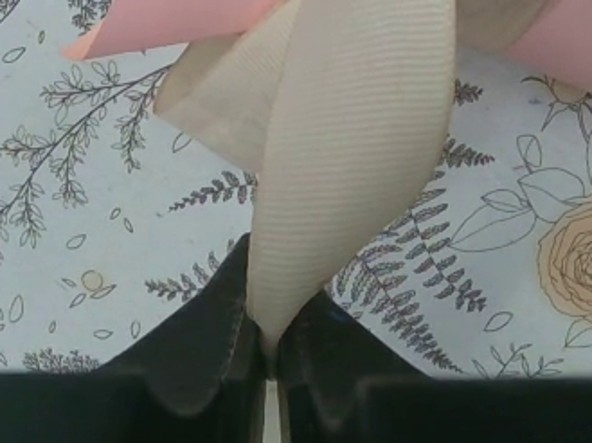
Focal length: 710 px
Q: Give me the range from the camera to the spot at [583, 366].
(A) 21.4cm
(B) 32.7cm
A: (A) 21.4cm
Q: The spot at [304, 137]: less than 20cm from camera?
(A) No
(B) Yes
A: (B) Yes
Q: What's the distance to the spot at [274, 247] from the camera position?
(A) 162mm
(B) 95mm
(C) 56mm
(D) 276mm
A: (B) 95mm
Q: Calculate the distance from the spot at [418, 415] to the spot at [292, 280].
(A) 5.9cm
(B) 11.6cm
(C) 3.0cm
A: (A) 5.9cm
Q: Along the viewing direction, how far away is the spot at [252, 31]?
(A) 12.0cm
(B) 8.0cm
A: (A) 12.0cm
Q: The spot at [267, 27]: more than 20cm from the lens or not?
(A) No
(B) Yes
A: (A) No
